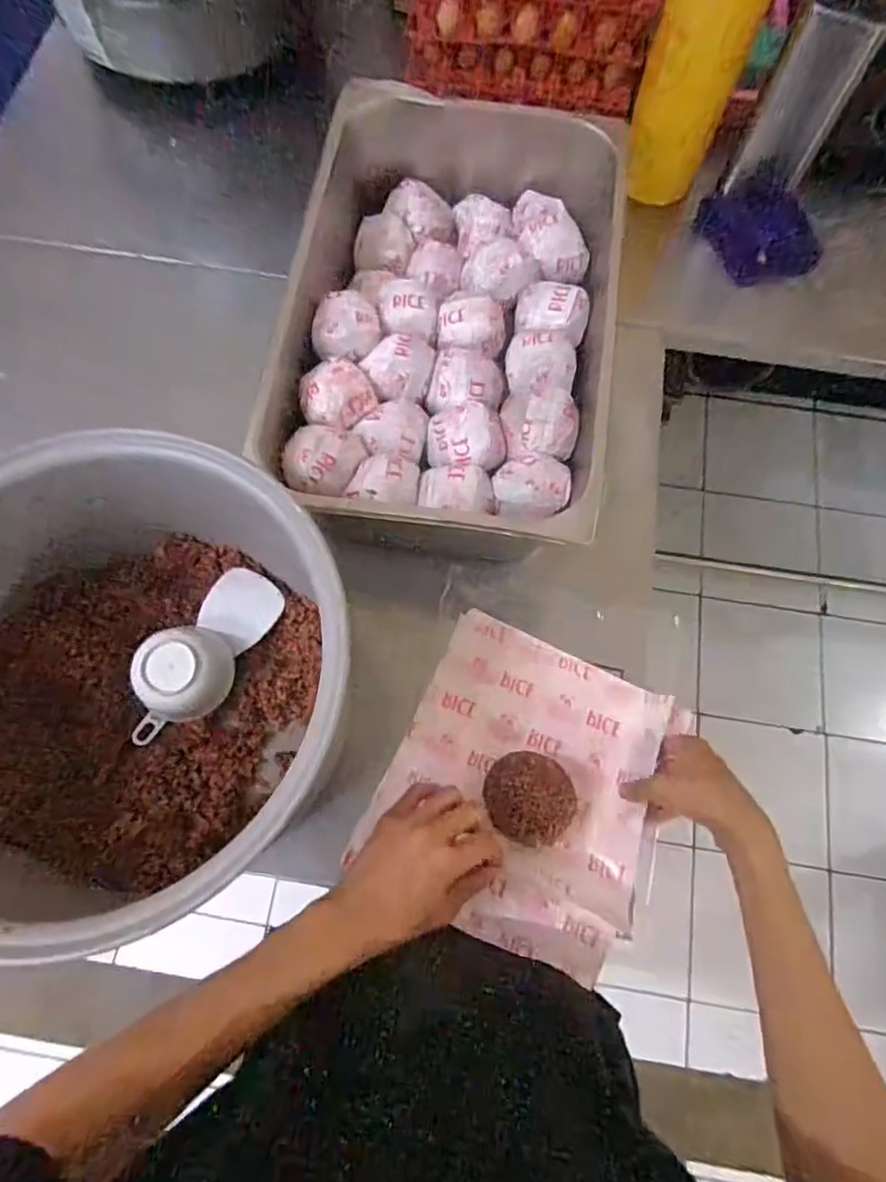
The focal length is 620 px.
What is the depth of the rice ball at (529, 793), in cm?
57.4
